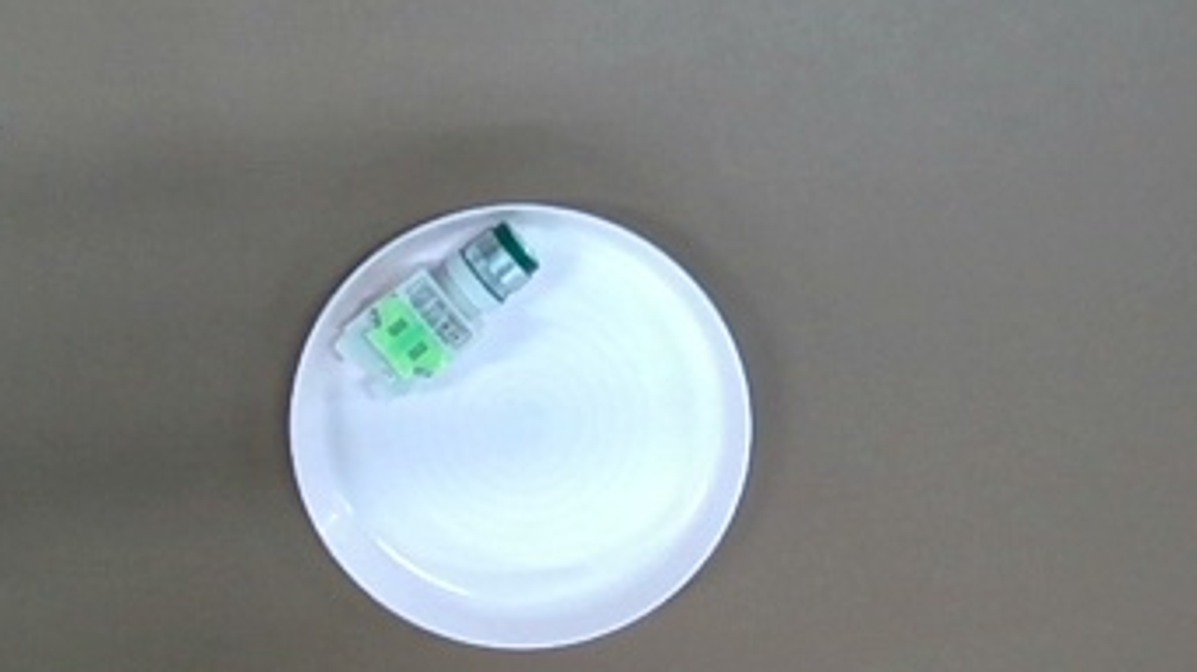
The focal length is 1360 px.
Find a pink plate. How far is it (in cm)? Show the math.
Location: (523, 428)
Edges: (359, 266), (681, 588)
Apparent size = √((681 − 359)² + (588 − 266)²) = 455 px
Actual size ≈ 18.6 cm
Depth = focal length × actual size ÷ apparent size = 1360 × 18.6 ÷ 455 = 55.6 cm
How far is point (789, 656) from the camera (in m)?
0.593
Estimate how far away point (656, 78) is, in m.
0.534
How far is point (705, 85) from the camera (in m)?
0.536
